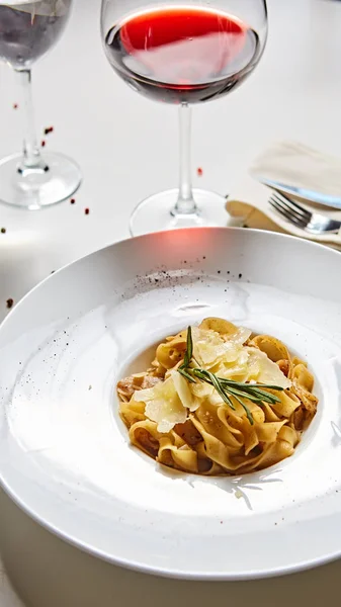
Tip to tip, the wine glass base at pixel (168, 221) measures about 6.6 centimeters.
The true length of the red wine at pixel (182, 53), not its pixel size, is 9.5 centimeters.
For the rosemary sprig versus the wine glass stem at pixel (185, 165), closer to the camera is the rosemary sprig.
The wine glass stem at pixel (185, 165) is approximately 0.7 centimeters in width.
